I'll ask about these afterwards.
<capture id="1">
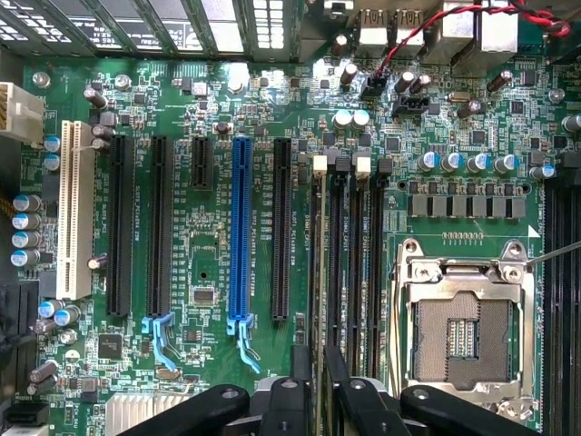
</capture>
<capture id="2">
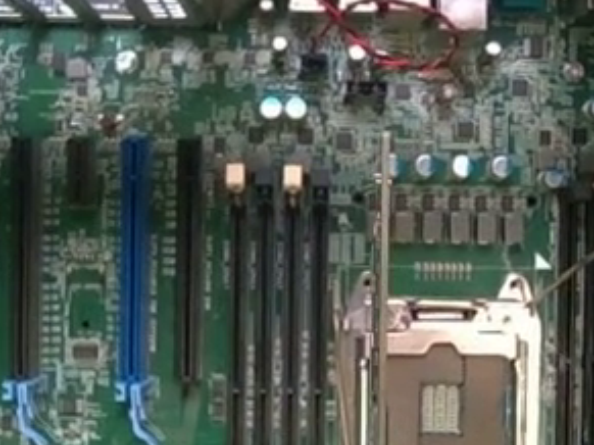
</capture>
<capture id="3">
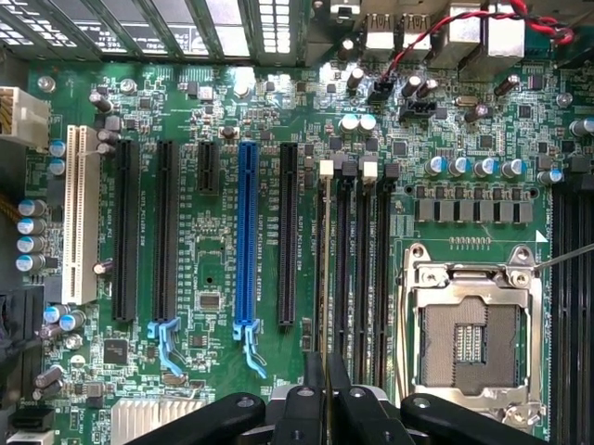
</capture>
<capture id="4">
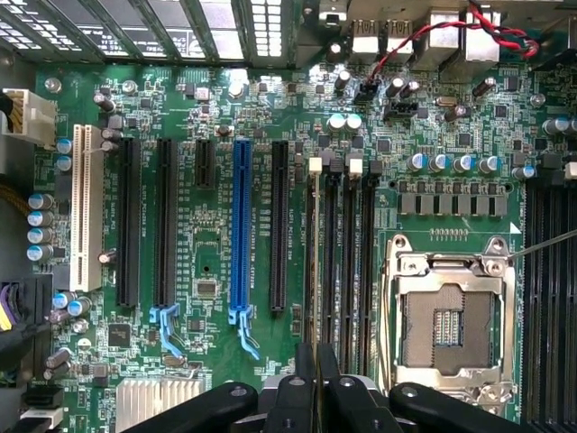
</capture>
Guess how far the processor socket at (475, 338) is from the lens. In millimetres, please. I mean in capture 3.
190 mm

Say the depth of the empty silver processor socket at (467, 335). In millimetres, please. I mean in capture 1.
187 mm

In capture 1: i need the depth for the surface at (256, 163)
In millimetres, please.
189 mm

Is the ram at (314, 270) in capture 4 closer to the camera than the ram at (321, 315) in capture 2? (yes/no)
Yes

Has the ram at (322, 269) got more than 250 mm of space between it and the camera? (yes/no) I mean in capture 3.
No

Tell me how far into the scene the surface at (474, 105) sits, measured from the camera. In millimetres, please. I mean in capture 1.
180 mm

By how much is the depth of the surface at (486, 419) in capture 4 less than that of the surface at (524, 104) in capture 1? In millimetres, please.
111 mm

